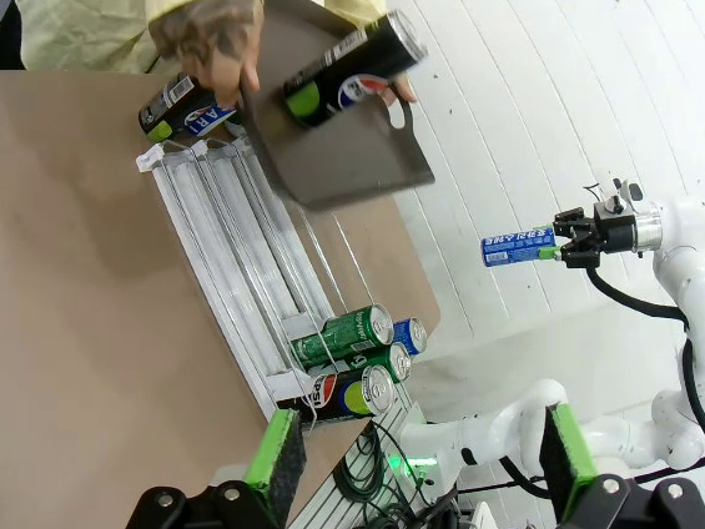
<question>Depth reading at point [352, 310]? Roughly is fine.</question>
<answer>76 centimeters</answer>
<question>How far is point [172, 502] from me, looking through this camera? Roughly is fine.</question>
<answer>9 centimeters</answer>
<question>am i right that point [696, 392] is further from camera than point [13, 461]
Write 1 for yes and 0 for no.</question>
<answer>1</answer>
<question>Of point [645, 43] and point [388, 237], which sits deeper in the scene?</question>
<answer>Point [645, 43]</answer>
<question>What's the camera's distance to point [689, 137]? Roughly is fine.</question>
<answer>144 centimeters</answer>
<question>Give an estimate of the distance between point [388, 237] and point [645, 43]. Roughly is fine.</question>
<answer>147 centimeters</answer>
